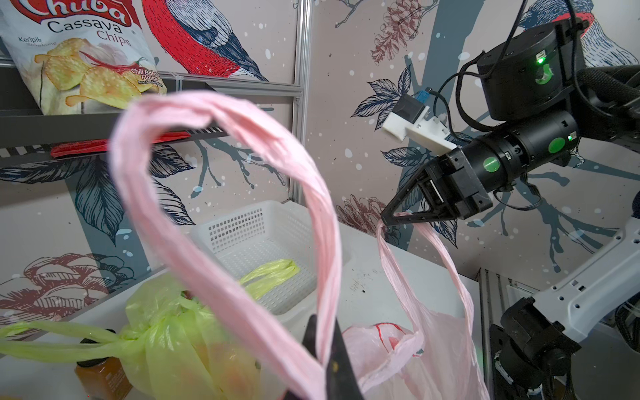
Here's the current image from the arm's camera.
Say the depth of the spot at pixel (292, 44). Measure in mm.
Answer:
786 mm.
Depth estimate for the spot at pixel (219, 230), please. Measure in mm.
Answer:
601 mm.
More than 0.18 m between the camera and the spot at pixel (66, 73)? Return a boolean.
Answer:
True
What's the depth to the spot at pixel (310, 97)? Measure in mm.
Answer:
855 mm.
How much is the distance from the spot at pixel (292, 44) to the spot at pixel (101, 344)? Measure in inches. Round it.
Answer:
34 in.
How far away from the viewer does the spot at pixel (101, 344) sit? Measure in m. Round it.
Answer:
0.25 m.
